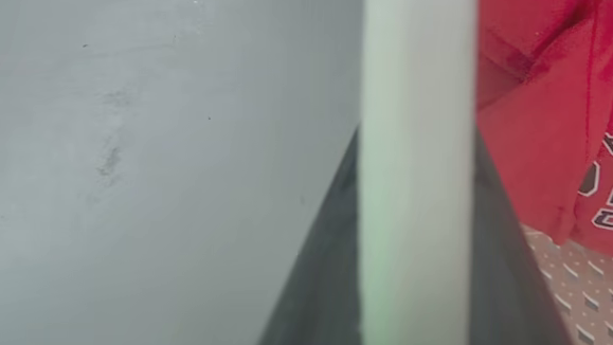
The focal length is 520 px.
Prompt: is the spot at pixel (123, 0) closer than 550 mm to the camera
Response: yep

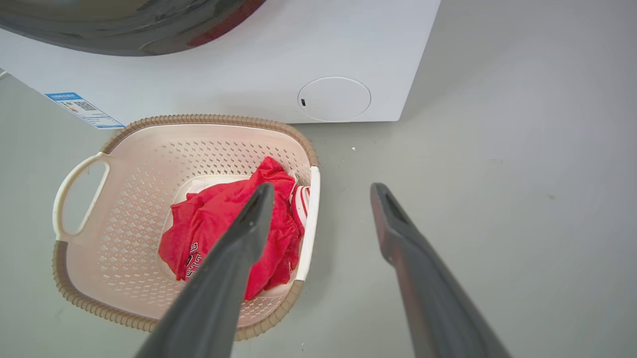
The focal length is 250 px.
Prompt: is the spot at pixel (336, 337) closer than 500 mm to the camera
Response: yep

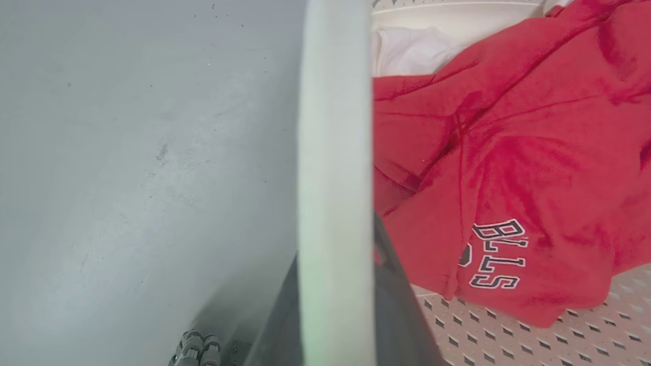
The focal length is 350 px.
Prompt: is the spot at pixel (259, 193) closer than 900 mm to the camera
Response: yep

